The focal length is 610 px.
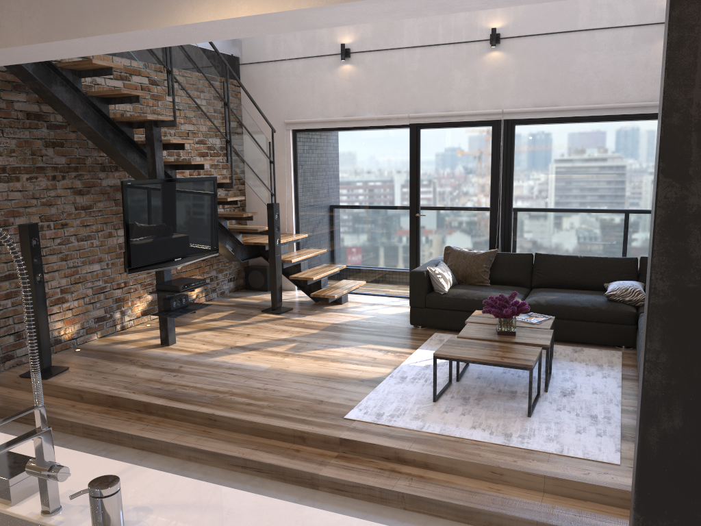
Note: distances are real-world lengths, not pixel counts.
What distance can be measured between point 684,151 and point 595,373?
4.25 metres

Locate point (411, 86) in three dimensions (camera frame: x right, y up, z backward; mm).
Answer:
(681, 2085, -6820)

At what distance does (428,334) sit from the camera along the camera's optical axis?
5.78 metres

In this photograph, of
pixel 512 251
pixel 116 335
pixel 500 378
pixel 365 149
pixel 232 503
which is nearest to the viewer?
pixel 232 503

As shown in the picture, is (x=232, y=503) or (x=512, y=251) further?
(x=512, y=251)

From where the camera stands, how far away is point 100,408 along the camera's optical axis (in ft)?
14.4

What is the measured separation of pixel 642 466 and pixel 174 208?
4.92 metres

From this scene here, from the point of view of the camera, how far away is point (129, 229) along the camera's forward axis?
4.83 m

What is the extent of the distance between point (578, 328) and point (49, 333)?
4438 millimetres

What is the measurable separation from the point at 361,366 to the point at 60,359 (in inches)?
102

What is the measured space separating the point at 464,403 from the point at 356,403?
0.73 metres

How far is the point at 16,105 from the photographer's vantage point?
4896 mm

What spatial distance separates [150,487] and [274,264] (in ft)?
16.2

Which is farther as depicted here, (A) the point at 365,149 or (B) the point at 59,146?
(A) the point at 365,149

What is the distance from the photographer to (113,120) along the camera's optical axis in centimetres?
514

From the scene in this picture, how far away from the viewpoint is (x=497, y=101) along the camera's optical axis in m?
6.47

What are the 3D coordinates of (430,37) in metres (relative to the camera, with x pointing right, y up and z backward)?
(0.88, 2.57, -6.64)

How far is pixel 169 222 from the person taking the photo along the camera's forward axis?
5243mm

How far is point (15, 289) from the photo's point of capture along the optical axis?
16.4ft

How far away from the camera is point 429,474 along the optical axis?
11.2 ft

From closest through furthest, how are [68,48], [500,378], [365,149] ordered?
[68,48]
[500,378]
[365,149]

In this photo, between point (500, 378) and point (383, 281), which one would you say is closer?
point (500, 378)

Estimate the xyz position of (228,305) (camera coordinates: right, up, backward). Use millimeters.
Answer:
(-1436, -385, -7132)
